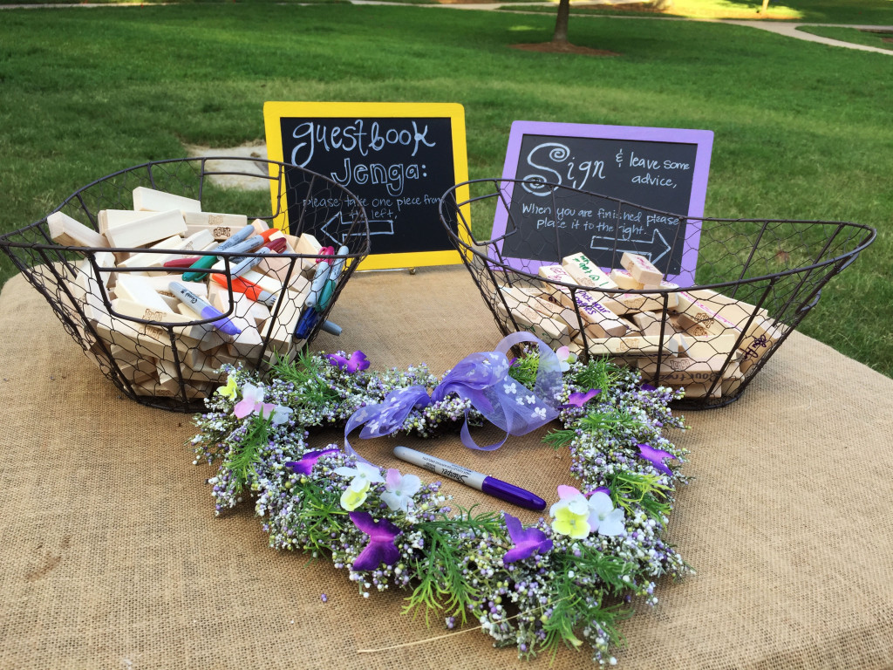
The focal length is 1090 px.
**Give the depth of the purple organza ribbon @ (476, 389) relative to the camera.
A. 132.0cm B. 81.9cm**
B

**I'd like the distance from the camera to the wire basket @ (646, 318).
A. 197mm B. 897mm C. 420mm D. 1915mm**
B

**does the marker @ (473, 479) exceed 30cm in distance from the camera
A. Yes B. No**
A

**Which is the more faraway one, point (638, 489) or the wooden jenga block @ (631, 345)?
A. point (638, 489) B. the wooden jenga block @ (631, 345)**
B

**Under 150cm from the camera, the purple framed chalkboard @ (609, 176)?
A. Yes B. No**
A

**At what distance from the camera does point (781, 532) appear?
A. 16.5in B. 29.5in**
B

